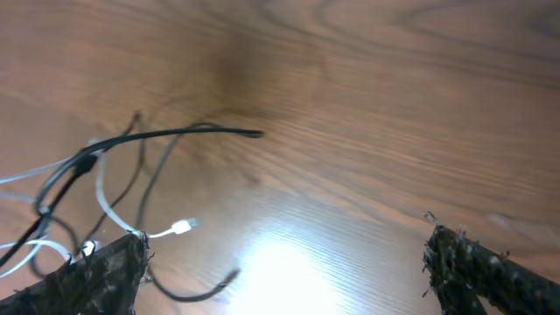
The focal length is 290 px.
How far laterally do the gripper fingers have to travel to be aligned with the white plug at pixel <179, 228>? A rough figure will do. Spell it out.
left fifteen centimetres
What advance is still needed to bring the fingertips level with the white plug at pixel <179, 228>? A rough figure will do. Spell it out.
twenty-eight centimetres
